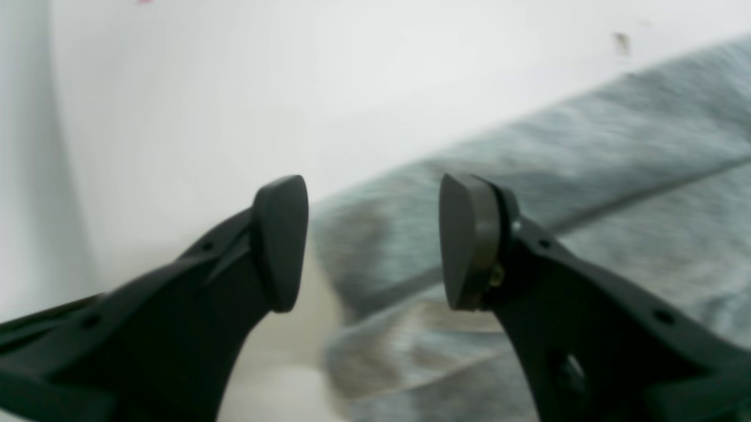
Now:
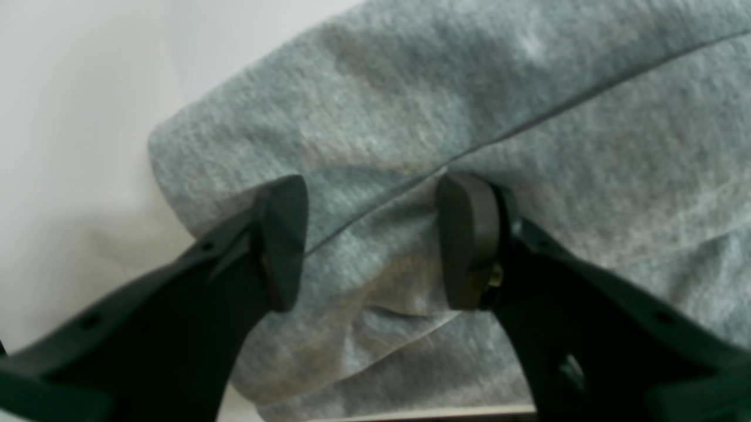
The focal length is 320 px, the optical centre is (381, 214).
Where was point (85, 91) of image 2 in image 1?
[238, 177]
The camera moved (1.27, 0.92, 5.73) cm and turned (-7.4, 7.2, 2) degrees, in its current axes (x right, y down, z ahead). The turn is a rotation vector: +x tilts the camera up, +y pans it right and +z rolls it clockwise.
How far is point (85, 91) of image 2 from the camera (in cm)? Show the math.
Same point in image 1: (238, 177)
Lens distortion: small
Corrected for the turn = (238, 177) rotated by (7.4, -7.2, -2) degrees = (180, 136)
Disparity in x = 180 - 85 = 95 px
Pixels from centre = 180 - 381 = -201 px
Depth = (focal length × move right - pixels from centre × move ahead) / disparity = (320 × 1.27 - (-201) × 5.73) / 95 = (406.4 - (-1151.73)) / 95 = 1558.13 / 95 = 16.4 cm
